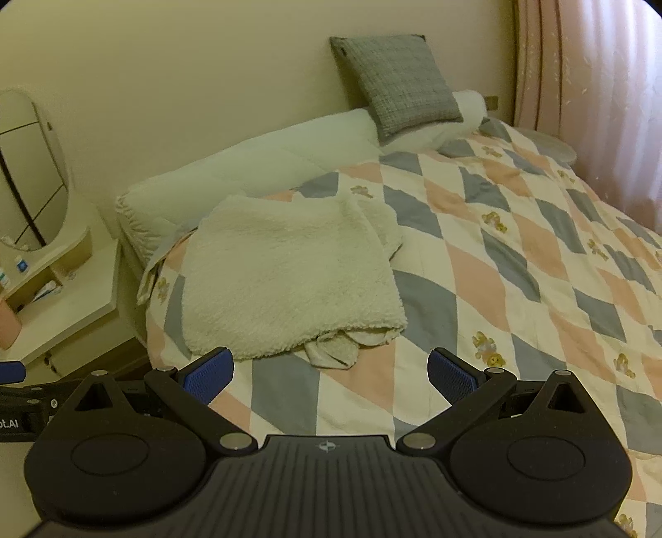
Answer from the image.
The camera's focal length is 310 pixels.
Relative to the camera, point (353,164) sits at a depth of 35.0 inches.
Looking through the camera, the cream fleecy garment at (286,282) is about 21.6 inches away.
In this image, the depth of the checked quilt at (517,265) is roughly 23.8 inches.
